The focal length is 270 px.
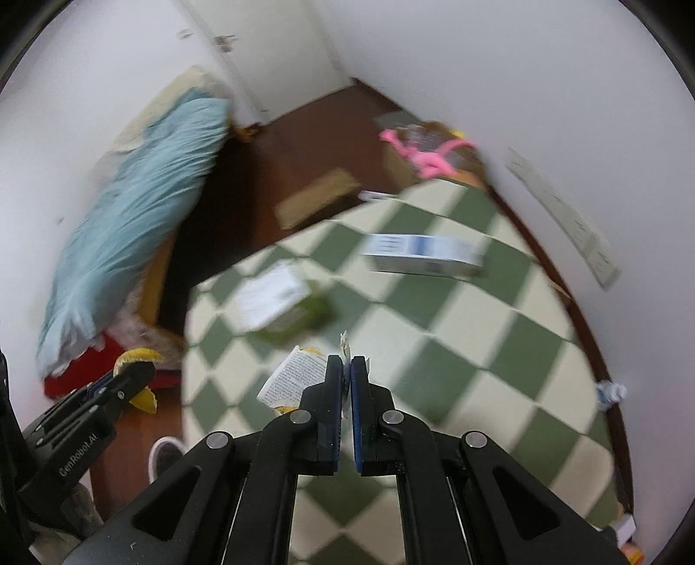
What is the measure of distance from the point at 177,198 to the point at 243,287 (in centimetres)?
63.5

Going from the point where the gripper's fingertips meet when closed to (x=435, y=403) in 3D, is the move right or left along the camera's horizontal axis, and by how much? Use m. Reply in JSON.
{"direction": "right", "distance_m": 0.089}

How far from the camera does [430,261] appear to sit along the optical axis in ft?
0.950

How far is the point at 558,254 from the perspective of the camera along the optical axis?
526 millimetres

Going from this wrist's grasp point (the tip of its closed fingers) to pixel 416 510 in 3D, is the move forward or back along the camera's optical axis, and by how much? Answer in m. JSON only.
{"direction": "back", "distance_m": 0.089}

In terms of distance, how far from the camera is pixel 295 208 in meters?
0.826

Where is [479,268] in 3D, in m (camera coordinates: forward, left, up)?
(0.292, -0.159, 0.031)

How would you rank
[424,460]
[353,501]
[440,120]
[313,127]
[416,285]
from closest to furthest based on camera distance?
[424,460]
[353,501]
[416,285]
[440,120]
[313,127]

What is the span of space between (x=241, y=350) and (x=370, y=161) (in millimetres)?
1095

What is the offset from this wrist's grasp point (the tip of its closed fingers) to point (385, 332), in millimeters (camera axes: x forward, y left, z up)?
(171, -43, -6)

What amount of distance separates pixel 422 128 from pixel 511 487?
1109 mm

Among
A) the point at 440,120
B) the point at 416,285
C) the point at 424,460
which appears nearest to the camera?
the point at 424,460

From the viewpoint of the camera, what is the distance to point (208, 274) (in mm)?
1172

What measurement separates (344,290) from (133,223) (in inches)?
29.15

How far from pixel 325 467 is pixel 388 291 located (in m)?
0.272

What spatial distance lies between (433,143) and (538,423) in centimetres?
98.0

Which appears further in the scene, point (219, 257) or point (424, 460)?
point (219, 257)

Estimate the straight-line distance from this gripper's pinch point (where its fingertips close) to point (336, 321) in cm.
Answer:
20.0

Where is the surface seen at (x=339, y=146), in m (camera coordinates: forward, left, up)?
(1.322, 0.040, 0.818)

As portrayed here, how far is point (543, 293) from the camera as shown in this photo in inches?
9.75

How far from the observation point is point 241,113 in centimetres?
180.7

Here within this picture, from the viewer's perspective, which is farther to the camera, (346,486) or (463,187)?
(463,187)

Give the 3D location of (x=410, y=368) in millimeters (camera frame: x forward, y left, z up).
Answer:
(271, -68, -78)

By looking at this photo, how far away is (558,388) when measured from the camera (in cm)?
19.9

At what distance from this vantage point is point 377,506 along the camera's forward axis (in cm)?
21.0

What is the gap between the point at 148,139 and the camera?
4.726 feet

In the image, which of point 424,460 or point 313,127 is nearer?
point 424,460
